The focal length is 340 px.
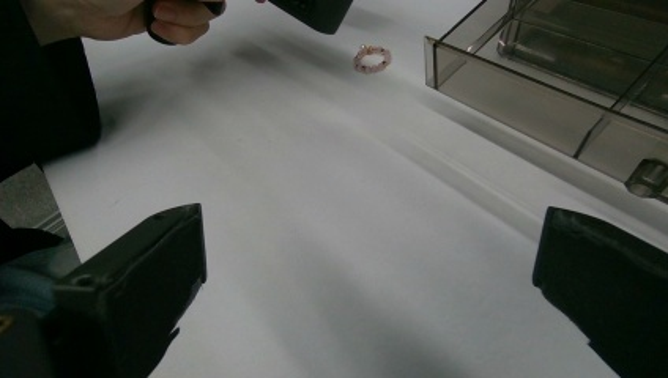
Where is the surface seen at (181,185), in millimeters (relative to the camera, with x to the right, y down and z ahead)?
(-97, -2, 220)

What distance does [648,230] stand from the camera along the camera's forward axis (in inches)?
5.77

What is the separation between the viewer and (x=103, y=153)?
25.4cm

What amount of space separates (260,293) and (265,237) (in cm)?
3.1

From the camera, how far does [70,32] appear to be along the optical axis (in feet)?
0.75

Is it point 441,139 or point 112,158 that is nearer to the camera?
point 441,139

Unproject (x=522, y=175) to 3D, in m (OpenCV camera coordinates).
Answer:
(0.096, -0.007, 0.174)

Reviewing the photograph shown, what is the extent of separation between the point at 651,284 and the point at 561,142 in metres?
0.10

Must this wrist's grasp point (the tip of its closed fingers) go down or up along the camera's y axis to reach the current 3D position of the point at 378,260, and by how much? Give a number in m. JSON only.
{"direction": "down", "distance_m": 0.028}

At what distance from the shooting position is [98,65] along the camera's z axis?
0.33 m

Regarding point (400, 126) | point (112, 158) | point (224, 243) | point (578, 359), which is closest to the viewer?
point (578, 359)

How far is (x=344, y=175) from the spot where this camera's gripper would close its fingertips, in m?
0.09

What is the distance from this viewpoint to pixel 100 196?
9.03 inches

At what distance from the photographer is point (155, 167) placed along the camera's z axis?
23.4 cm

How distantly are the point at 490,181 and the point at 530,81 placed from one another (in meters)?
0.06

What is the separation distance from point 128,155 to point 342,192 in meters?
0.17

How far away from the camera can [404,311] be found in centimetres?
15.0

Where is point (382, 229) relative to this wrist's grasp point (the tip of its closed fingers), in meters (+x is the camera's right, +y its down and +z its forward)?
(0.016, 0.014, 0.061)

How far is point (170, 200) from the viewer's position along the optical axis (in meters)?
0.21

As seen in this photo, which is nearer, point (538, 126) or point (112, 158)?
point (538, 126)

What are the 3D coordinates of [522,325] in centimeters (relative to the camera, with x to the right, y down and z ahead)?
(7.6, 5.5, 13.7)

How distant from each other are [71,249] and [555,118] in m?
0.41

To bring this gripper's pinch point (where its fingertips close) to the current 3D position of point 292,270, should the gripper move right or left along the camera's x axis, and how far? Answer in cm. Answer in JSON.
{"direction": "left", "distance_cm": 2.9}

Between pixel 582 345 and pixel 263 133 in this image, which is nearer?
pixel 582 345

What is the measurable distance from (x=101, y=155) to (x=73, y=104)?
0.04 meters

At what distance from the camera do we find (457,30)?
16.3 cm

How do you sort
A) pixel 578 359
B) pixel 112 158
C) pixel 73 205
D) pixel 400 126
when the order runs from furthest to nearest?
pixel 112 158
pixel 73 205
pixel 400 126
pixel 578 359
